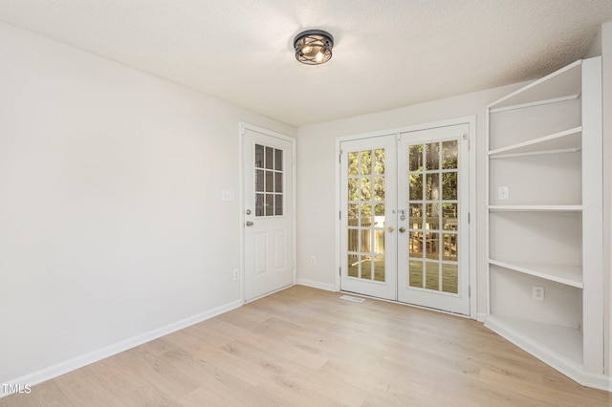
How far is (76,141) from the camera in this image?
211 centimetres

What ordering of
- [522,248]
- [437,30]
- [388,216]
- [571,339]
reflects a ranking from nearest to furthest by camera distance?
[437,30], [571,339], [522,248], [388,216]

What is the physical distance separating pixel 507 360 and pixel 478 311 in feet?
2.72

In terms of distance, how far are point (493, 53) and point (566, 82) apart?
618 millimetres

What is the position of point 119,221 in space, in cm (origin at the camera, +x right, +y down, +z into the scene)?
(-153, 14, 234)

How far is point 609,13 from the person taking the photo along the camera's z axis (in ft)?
5.70

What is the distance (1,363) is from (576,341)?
4.04m

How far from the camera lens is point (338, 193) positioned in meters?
3.88

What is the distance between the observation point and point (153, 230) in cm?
257

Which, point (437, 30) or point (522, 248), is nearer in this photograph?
point (437, 30)

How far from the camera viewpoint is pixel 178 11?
1.72 meters

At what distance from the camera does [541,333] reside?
2.38 metres

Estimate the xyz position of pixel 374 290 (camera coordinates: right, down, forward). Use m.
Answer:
(0.86, 1.10, 3.61)

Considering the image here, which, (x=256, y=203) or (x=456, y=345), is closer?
(x=456, y=345)

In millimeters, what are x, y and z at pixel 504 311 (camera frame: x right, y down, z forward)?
(1934, 1058, 2785)

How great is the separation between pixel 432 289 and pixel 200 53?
3254 mm

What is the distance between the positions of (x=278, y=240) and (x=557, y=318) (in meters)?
3.02

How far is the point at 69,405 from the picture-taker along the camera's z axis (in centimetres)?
171

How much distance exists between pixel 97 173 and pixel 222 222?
1.27 metres

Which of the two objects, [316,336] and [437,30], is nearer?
[437,30]

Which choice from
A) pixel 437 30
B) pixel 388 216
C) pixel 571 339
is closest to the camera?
pixel 437 30

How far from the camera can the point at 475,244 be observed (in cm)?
297

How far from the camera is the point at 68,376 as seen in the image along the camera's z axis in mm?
1985
